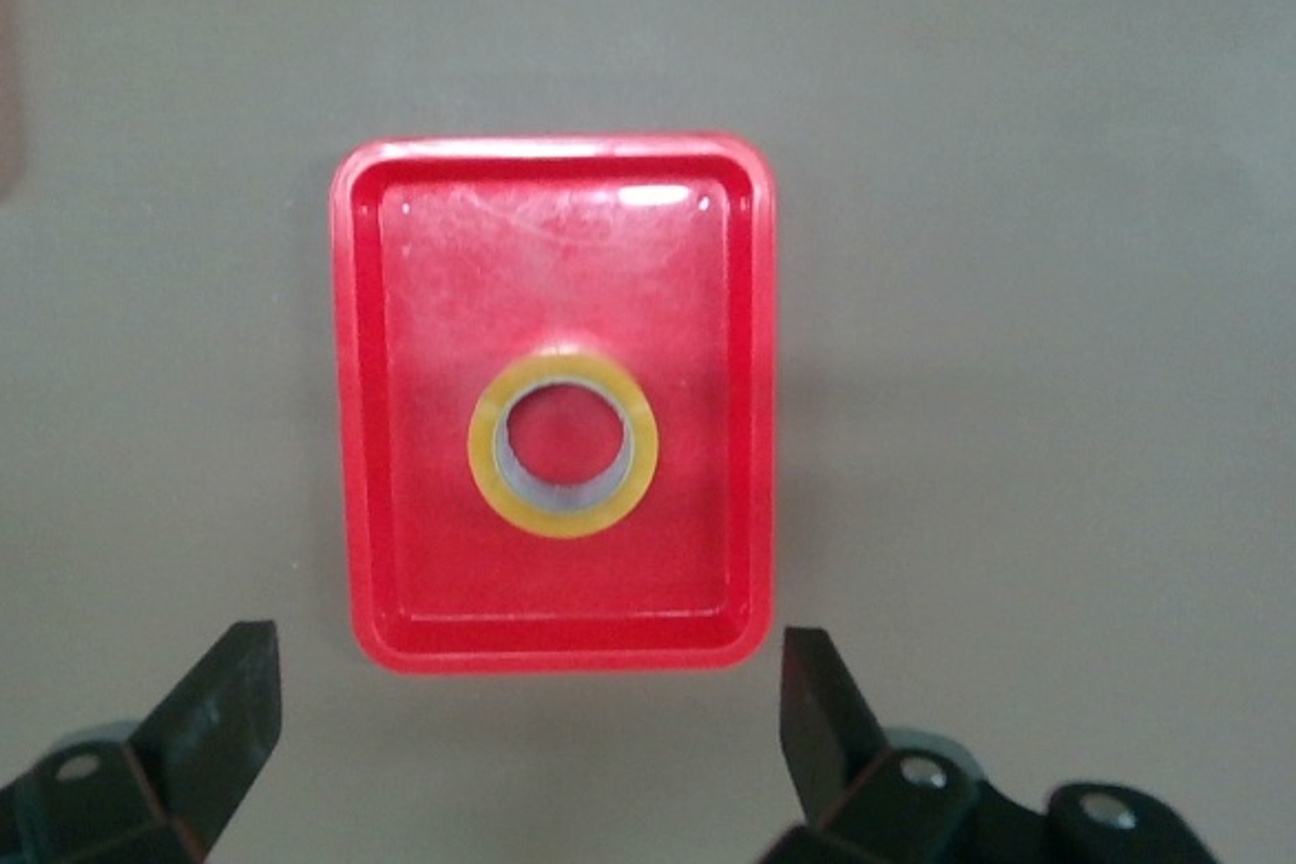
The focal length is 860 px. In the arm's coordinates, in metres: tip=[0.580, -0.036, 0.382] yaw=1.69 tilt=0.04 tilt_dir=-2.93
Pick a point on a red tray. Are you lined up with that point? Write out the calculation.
Red tray: at (587, 277)
Going straight down, the gripper lands at: (576, 383)
Error right in the picture: about 0.008 m
Error up in the picture: about 0.068 m
Picture right, in the arm's axes = (cos(yaw), sin(yaw)) = (cos(1.69), sin(1.69)) = (-0.119, 0.993)
Picture up, in the arm's axes = (-sin(yaw), cos(yaw)) = (-0.993, -0.119)
Move = error right * picture right + error up * picture up = 0.008 * (-0.119, 0.993) + 0.068 * (-0.993, -0.119) = (-0.068, 0.000) m
Target = tip + move = (0.580, -0.036) + (-0.068, 0.000) = (0.512, -0.036) m
Distance to move = sqrt((-0.068)^2 + 0.000^2) = 0.068 m
Lined up (within 0.02 m)? 0.068 >= 0.02, so no
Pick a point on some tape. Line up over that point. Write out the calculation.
Tape: at (562, 511)
Going straight down, the gripper lands at: (576, 383)
Error right in the picture: about -0.008 m
Error up in the picture: about -0.070 m
Picture right, in the arm's axes = (cos(yaw), sin(yaw)) = (cos(1.69), sin(1.69)) = (-0.119, 0.993)
Picture up, in the arm's axes = (-sin(yaw), cos(yaw)) = (-0.993, -0.119)
Move = error right * picture right + error up * picture up = -0.008 * (-0.119, 0.993) + (-0.070) * (-0.993, -0.119) = (0.070, 0.000) m
Target = tip + move = (0.580, -0.036) + (0.070, 0.000) = (0.650, -0.036) m
Distance to move = sqrt(0.070^2 + 0.000^2) = 0.070 m
Already lined up (within 0.02 m)? 0.070 >= 0.02, so no
